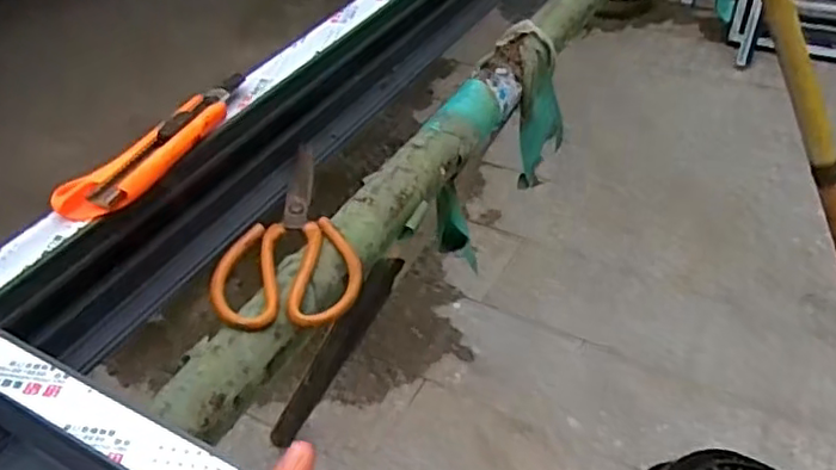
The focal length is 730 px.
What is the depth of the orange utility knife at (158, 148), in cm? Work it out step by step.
Edge pixels: (51, 208), (244, 76)
Physical size across the line of sight ≈ 16.5 cm
Size in the image = sqrt((244 - 51)^2 + (208 - 76)^2) = 234 px
Depth = focal length * physical size / size in the image = 730 * 16.5 / 234 = 51.5 cm
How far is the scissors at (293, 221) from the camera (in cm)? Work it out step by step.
Edge pixels: (313, 161), (211, 305)
Physical size across the line of sight ≈ 13.2 cm
Size in the image = sqrt((313 - 211)^2 + (305 - 161)^2) = 176 px
Depth = focal length * physical size / size in the image = 730 * 13.2 / 176 = 54.8 cm
